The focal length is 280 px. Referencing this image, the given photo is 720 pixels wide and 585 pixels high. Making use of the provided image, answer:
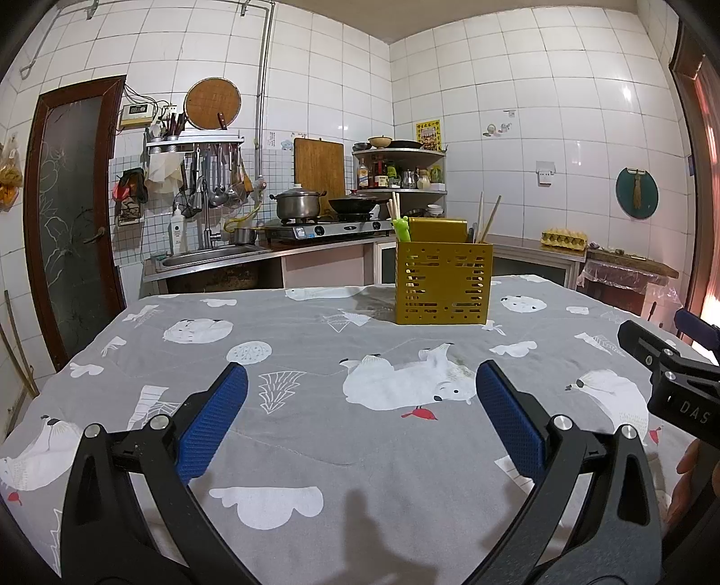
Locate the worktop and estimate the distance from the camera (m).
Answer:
(315, 441), 0.201 m

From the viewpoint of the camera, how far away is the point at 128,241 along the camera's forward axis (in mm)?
1114

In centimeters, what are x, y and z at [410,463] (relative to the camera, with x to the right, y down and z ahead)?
(3.8, 13.4, 17.8)

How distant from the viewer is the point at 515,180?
66.10 inches

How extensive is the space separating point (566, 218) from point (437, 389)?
186.5 centimetres

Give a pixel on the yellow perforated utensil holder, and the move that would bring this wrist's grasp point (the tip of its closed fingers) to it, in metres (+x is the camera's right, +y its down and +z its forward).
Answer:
[443,284], offset (0.130, -0.039, 0.286)

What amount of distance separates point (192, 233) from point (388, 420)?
157.0cm

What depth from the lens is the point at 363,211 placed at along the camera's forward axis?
1.71 meters

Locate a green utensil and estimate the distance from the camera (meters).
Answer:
(402, 230), 0.400 meters

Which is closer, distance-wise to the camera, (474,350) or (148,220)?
(474,350)

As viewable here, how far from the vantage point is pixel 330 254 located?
144.4cm

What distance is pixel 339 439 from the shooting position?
0.20 m

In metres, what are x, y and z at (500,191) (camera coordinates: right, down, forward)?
(1.041, -0.703, 1.787)

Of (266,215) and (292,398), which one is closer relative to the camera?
(292,398)

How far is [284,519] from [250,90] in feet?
6.63

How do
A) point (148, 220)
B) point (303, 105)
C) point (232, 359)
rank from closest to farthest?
point (232, 359) < point (148, 220) < point (303, 105)

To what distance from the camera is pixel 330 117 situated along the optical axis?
1853 mm

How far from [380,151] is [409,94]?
81.0cm

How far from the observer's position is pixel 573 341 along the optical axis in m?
0.33

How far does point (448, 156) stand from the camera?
202.3 cm
